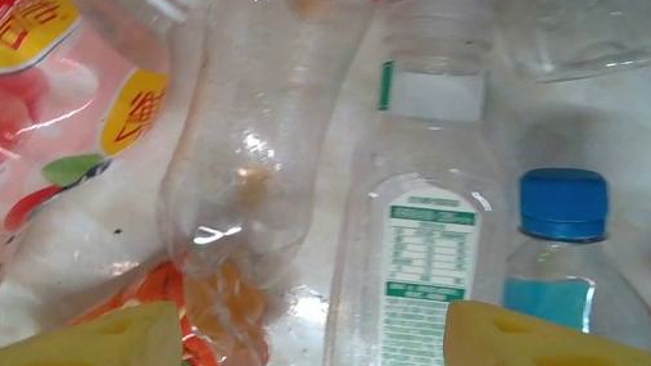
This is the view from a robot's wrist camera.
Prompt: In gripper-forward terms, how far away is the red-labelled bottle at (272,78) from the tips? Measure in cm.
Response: 11.0 cm

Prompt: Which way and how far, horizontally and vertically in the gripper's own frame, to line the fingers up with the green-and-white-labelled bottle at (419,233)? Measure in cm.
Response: right 3.6 cm, down 3.1 cm

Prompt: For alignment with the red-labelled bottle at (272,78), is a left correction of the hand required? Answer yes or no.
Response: yes

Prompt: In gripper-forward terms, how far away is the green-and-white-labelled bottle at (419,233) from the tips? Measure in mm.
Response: 69 mm

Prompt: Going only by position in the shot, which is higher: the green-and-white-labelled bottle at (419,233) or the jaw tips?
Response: the green-and-white-labelled bottle at (419,233)

